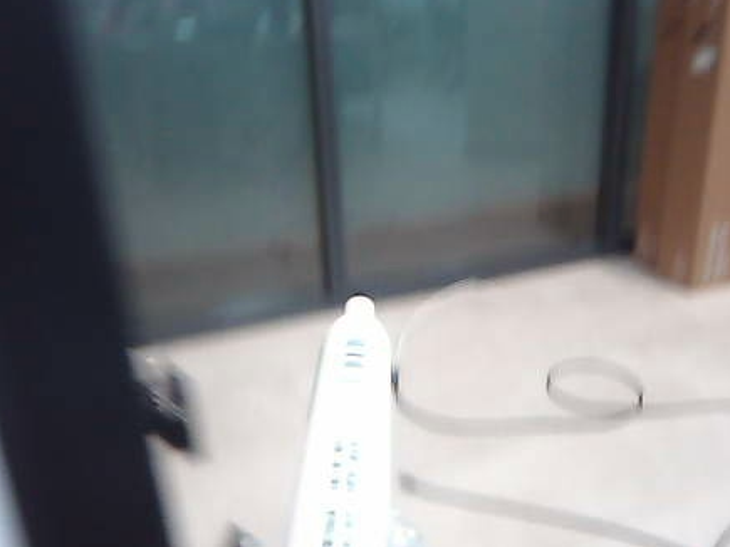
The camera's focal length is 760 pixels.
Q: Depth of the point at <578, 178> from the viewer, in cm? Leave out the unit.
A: 261.8
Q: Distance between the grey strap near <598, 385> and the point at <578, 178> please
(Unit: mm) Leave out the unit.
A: 898
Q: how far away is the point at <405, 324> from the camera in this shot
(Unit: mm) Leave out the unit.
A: 2388
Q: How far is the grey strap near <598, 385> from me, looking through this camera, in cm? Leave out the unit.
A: 198.3
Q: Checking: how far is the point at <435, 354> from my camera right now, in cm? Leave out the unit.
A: 217.6
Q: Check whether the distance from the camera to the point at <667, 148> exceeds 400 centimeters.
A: Nope
